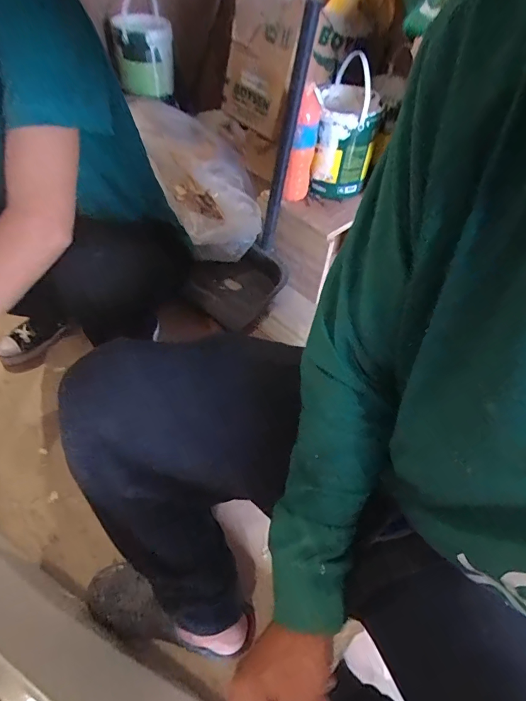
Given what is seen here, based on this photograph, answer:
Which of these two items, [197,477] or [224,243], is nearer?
[197,477]

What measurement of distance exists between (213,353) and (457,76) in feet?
1.109

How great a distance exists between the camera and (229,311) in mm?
1073

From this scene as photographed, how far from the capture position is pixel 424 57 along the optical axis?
215 mm

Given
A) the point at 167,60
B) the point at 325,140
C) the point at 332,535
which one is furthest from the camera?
the point at 167,60

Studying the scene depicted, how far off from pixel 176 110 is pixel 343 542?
1.344 m

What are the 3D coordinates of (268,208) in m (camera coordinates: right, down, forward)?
(0.014, -0.366, 1.019)

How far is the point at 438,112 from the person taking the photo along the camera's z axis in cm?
21.1

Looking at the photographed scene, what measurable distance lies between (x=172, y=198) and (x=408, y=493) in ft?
2.812

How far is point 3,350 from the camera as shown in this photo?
926 millimetres

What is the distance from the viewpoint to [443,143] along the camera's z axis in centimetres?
21.3

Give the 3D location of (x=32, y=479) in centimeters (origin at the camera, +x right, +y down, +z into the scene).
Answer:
(-44.4, 24.8, 76.0)

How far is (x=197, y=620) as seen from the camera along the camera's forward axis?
0.528 metres

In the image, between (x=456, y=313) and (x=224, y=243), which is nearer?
(x=456, y=313)

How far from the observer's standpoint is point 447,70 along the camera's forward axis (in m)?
0.203

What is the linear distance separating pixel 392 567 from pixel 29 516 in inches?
25.68

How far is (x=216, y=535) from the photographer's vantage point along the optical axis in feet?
1.631

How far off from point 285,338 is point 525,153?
845mm

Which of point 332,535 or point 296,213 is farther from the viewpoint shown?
point 296,213

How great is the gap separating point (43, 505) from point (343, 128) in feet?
3.269

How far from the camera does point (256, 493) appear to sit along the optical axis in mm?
476

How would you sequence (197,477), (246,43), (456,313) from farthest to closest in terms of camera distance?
1. (246,43)
2. (197,477)
3. (456,313)

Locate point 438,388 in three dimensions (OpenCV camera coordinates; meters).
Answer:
(0.122, 0.026, 0.274)
